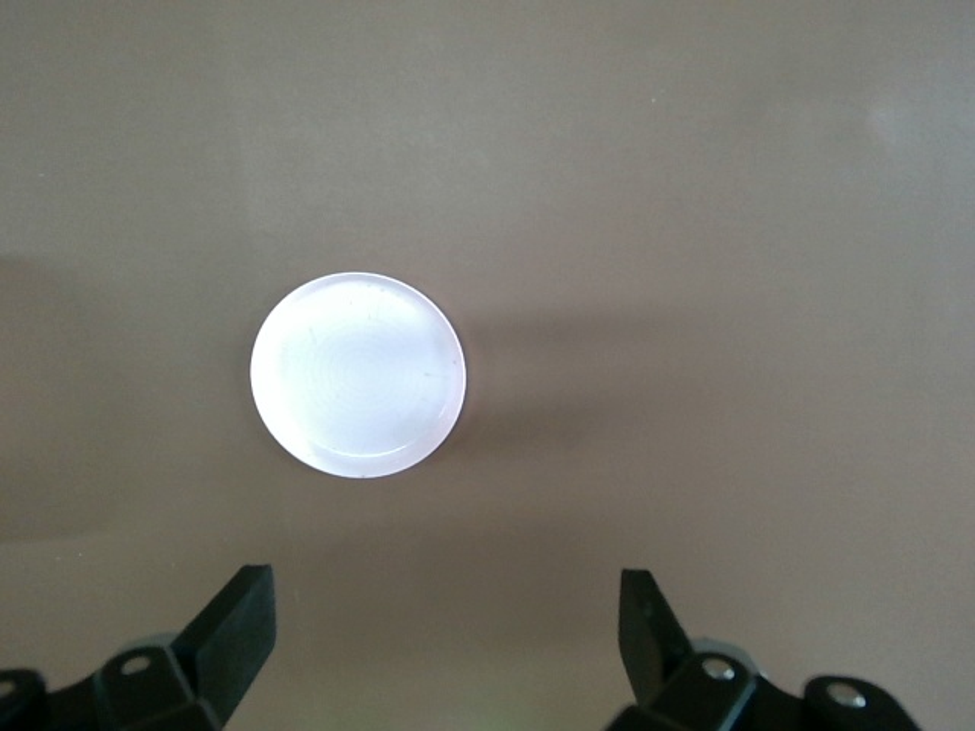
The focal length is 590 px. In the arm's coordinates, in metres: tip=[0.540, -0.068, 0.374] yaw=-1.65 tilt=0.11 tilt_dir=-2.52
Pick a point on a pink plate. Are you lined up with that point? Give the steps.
Pink plate: at (358, 373)
Spot straight below the gripper: (445, 353)
Error right in the image ≈ -0.078 m
Error up in the image ≈ -0.017 m
Image right, in the arm's axes = (cos(yaw), sin(yaw)) = (cos(-1.65), sin(-1.65)) = (-0.079, -0.997)
Image up, in the arm's axes = (-sin(yaw), cos(yaw)) = (0.997, -0.079)
Move = error right × image right + error up × image up = -0.078 × (-0.079, -0.997) + (-0.017) × (0.997, -0.079) = (-0.011, 0.079) m
New position = tip + move = (0.540, -0.068) + (-0.011, 0.079) = (0.529, 0.011) m
Distance to move = √((-0.011)² + 0.079²) = 0.080 m
Lined up (within 0.02 m)? 0.080 ≥ 0.02, so no
